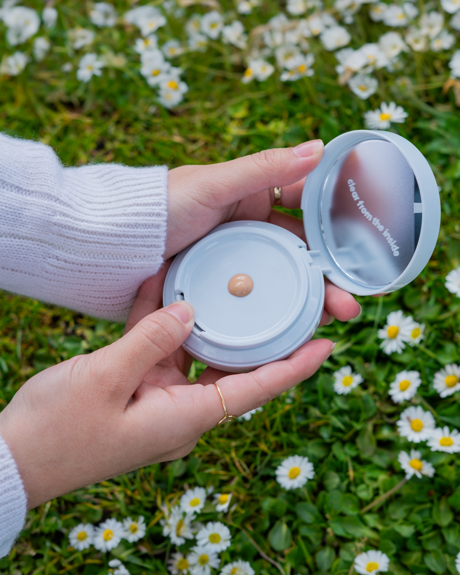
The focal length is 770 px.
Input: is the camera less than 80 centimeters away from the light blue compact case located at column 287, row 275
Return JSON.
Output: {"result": true}
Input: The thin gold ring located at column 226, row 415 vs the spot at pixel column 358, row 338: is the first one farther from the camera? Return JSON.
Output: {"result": false}
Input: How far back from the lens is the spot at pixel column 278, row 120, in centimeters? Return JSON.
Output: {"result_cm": 46.8}
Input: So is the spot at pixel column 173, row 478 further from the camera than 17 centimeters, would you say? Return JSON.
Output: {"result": true}
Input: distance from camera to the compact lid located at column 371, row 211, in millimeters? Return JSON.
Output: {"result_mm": 340}
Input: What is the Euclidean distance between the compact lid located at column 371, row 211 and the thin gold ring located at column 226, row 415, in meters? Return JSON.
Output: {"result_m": 0.109}
